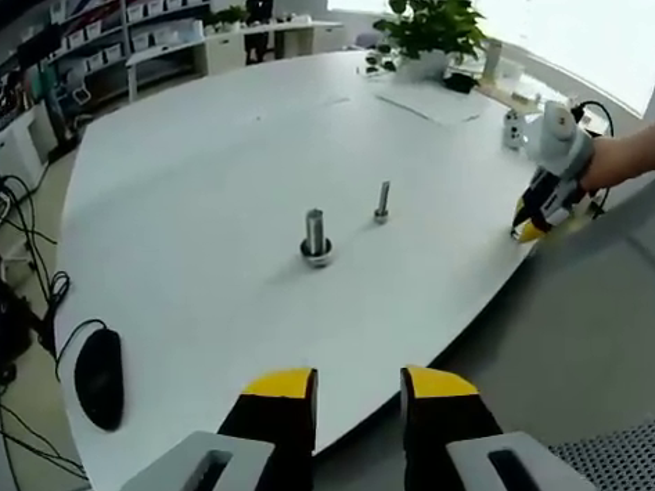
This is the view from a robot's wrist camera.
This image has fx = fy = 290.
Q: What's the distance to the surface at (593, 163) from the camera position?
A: About 217 mm.
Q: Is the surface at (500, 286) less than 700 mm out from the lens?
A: Yes.
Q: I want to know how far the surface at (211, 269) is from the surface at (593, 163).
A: About 464 mm.
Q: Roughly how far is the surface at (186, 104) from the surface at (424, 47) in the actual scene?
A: About 796 mm.
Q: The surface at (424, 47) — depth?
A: About 798 mm.
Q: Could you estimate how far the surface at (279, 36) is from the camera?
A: About 3175 mm.
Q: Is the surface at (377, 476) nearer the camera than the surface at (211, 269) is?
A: Yes.
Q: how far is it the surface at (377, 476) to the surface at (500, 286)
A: About 253 mm.
